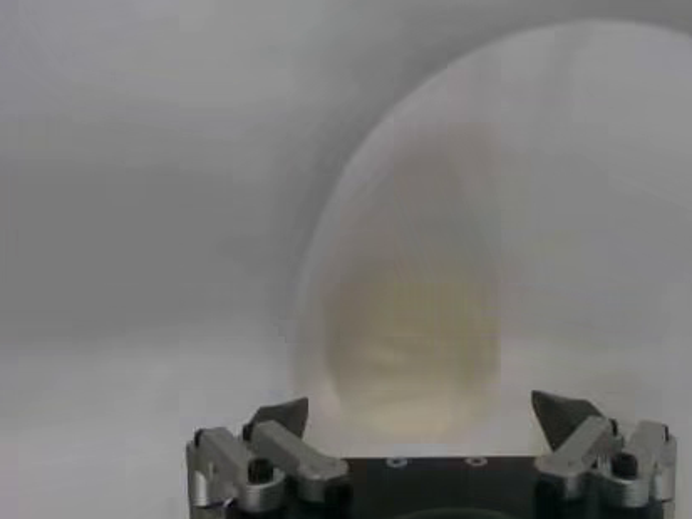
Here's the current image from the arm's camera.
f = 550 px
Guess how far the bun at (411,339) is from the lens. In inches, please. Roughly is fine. 11in
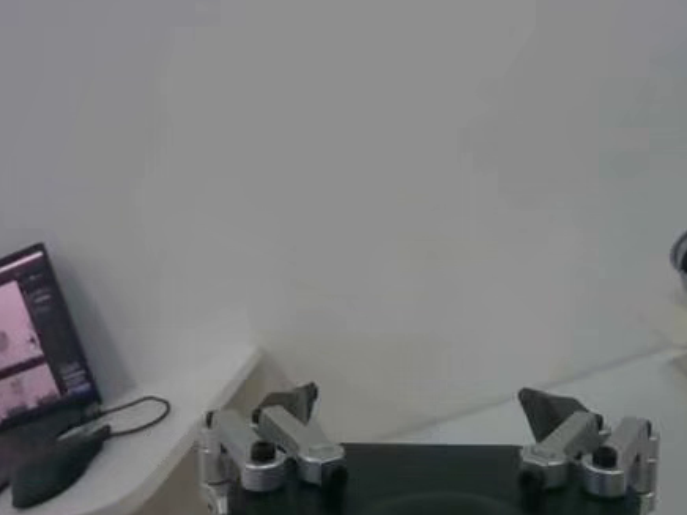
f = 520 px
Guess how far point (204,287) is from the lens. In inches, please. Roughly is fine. 31in
